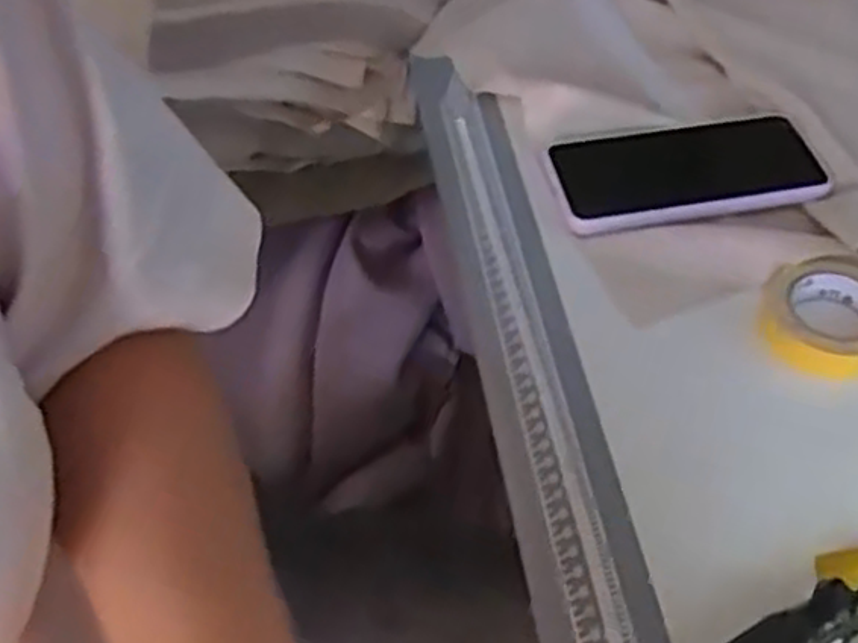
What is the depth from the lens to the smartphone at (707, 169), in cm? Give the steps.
Opposite edges: (558, 193), (815, 154)
Real size parallel to the image plane ≈ 15.4 cm
Apparent size = √((815 − 558)² + (193 − 154)²) = 260 px
Focal length ≈ 990 px
Distance = focal length × real size / apparent size = 990 × 15.4 / 260 = 58.6 cm
